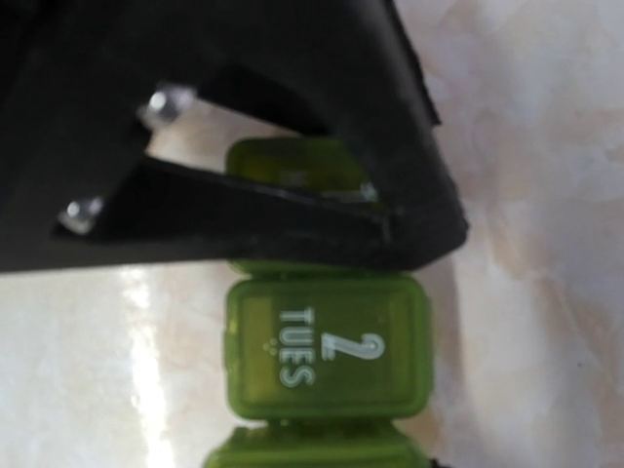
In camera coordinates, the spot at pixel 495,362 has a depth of 116 mm.
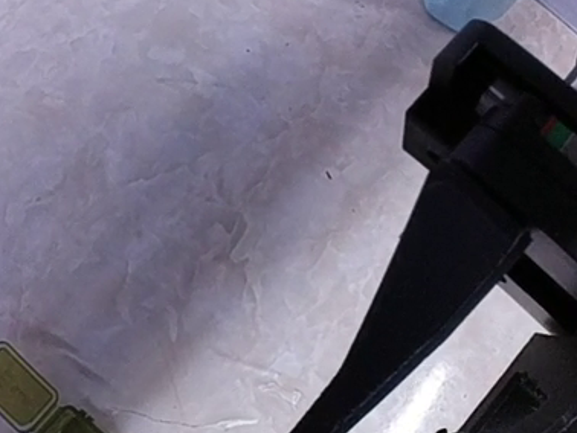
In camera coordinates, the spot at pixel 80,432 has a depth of 228 mm.
